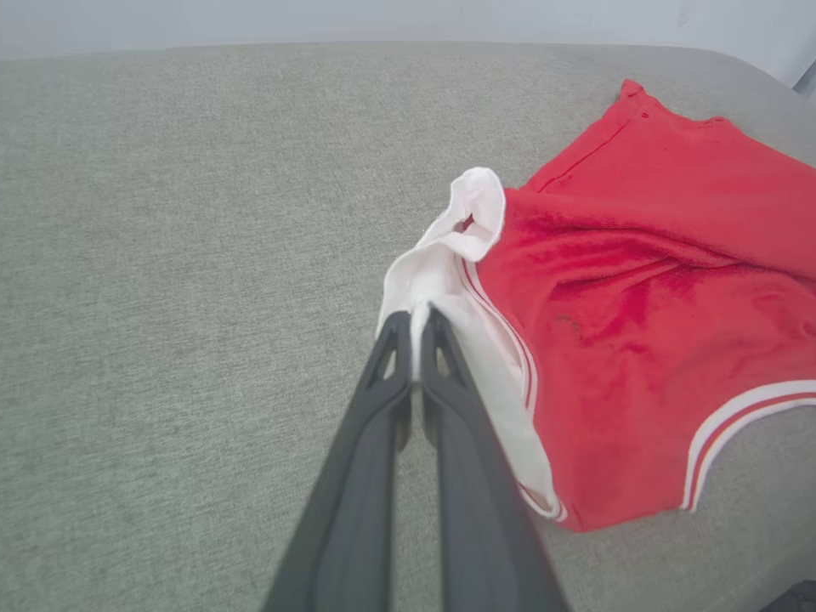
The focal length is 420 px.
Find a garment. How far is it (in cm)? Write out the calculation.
Location: (670, 286)
Endpoints: (566, 150), (761, 416)
Apparent size = sqrt((761 - 566)^2 + (416 - 150)^2) = 330 px
Real size ≈ 20.7 cm
Distance = focal length * real size / apparent size = 420 * 20.7 / 330 = 26.3 cm
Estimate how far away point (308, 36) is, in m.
0.544
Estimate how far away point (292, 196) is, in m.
0.242
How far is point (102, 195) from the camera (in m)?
0.223
